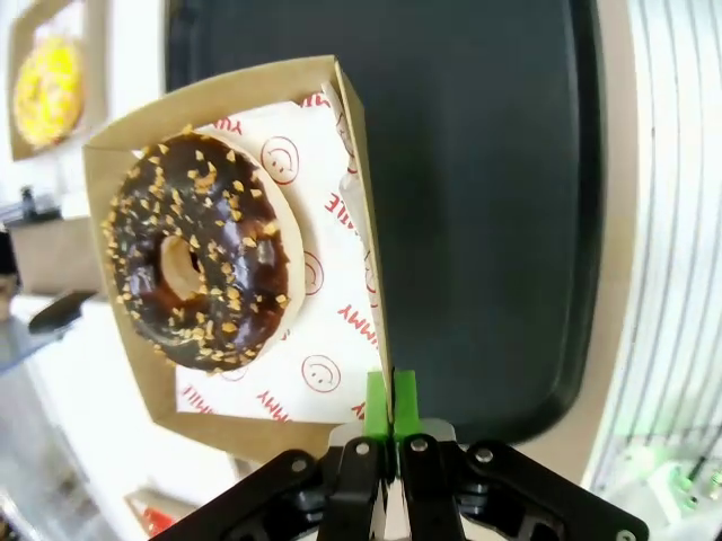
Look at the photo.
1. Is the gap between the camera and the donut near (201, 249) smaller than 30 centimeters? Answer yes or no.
Yes.
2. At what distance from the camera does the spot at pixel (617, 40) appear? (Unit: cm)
17.6 centimeters.
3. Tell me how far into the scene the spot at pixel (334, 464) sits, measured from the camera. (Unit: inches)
4.0 inches.
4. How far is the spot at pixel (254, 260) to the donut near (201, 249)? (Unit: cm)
1.9 centimeters.
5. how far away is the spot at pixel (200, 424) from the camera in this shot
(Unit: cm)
17.7 centimeters.
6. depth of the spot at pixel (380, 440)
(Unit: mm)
109 millimeters.
